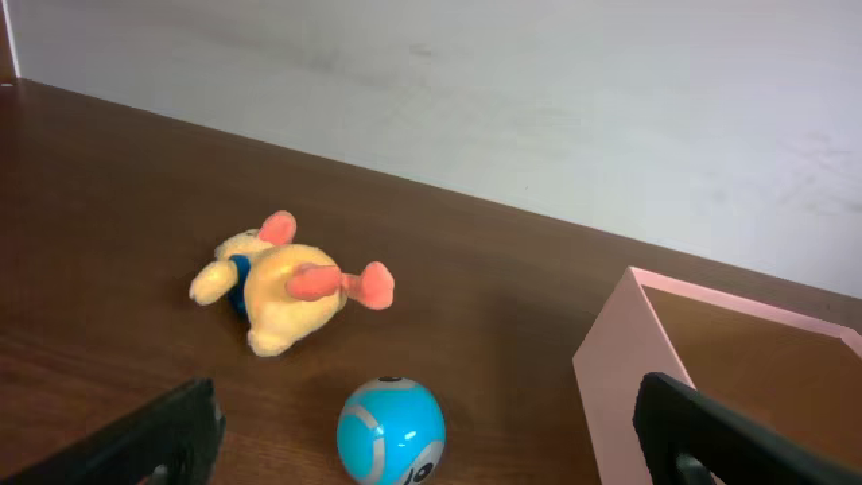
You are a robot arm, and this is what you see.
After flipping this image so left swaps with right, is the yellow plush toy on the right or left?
right
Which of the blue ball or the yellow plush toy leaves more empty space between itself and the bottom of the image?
the yellow plush toy
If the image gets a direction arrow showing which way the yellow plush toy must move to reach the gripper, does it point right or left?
right
